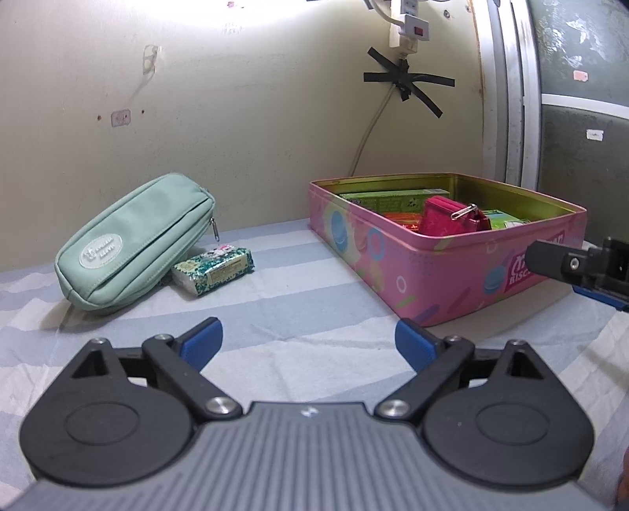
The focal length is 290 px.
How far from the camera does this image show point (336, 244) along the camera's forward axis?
33.3 cm

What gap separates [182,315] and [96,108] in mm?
359

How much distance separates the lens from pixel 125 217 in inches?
10.49

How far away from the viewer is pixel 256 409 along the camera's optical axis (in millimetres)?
61

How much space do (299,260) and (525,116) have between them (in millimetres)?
554

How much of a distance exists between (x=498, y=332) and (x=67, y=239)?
1.923ft

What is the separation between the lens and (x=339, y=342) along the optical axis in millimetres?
196

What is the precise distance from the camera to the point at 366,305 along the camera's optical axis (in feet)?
0.772

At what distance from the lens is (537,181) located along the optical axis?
0.455 meters

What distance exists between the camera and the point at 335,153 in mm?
473

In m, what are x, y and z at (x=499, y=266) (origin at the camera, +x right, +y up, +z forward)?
(0.153, -0.009, 0.197)

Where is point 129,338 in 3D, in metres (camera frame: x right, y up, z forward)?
(-0.144, -0.069, 0.201)

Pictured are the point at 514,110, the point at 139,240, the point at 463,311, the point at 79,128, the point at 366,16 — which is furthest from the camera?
the point at 514,110

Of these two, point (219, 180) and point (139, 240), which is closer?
point (139, 240)

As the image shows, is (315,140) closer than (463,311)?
No

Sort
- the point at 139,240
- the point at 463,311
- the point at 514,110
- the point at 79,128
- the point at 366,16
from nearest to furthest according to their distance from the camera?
the point at 463,311 < the point at 139,240 < the point at 79,128 < the point at 366,16 < the point at 514,110

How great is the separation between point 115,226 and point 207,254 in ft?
0.347

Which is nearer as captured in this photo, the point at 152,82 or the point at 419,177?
the point at 152,82

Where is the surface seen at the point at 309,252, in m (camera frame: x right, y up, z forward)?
(0.004, 0.002, 0.346)

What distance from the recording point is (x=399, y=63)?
43.6 cm

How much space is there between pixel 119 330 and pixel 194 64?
1.238 feet

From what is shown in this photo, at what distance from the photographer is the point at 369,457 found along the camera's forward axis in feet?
0.152

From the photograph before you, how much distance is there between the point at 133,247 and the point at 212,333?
191 millimetres
